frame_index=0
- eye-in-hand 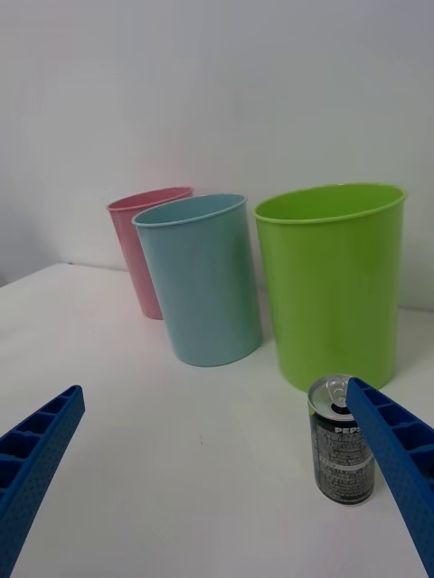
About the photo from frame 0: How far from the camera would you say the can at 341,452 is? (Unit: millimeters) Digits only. 277
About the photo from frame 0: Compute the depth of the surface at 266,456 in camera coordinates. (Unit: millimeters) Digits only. 364
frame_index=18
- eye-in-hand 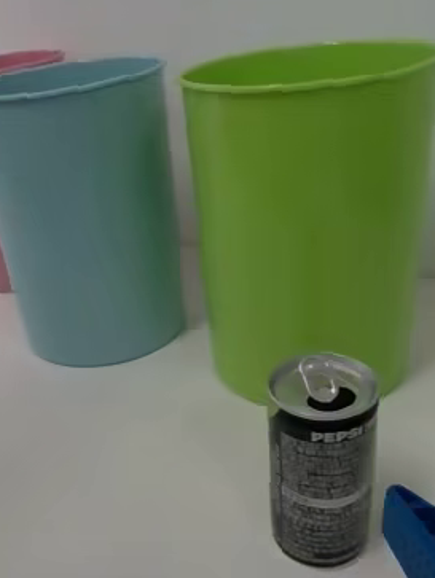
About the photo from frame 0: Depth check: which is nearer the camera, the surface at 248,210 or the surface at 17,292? surface at 248,210
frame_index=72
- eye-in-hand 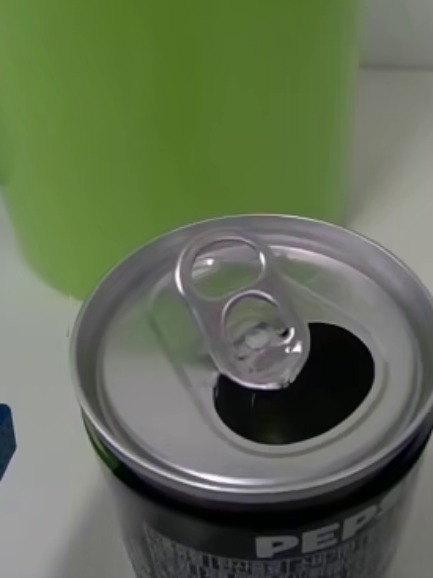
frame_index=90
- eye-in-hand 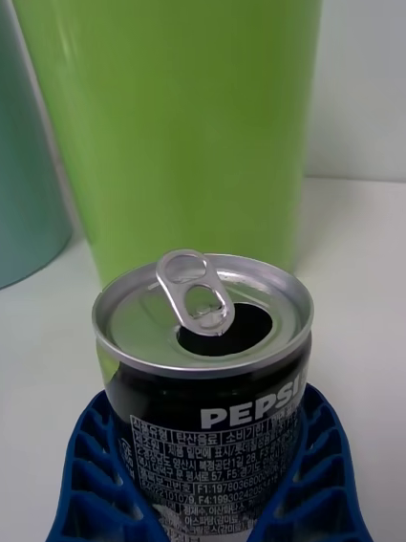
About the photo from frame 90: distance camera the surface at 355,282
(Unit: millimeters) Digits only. 262
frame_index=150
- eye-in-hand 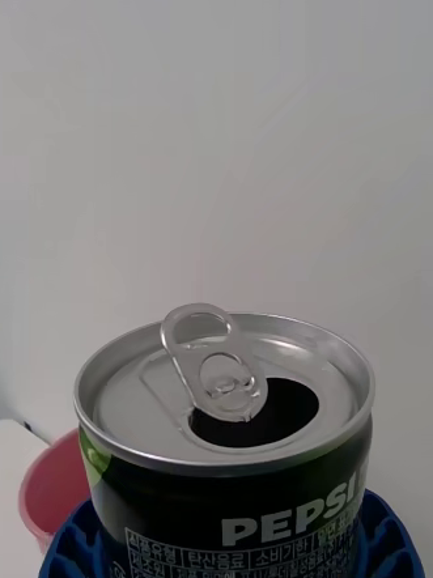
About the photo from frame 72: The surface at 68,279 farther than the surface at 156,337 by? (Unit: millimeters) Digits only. 144
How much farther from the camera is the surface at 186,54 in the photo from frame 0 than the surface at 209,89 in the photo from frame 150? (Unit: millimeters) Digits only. 261
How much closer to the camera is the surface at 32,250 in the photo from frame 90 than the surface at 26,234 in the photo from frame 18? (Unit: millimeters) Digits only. 181
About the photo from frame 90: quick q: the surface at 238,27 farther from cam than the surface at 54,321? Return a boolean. False
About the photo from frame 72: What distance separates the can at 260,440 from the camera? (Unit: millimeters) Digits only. 79
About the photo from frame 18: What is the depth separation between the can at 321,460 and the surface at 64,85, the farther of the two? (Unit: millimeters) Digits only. 267
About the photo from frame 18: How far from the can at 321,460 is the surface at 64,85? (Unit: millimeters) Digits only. 416
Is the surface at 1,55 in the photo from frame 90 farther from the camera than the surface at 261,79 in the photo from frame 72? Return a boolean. True
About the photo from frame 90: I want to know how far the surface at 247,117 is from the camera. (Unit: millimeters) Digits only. 169
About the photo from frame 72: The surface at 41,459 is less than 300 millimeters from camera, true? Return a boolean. True
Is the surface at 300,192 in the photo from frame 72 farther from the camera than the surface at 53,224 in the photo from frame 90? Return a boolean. False
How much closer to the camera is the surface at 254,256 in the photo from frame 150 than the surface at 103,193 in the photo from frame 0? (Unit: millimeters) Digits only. 548
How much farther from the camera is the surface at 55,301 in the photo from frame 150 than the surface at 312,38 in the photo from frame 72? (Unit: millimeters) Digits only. 431
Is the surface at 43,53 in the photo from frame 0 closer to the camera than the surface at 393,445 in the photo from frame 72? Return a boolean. False
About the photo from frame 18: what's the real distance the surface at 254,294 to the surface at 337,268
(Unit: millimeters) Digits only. 55
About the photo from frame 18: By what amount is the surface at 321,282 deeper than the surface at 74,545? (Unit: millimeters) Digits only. 53
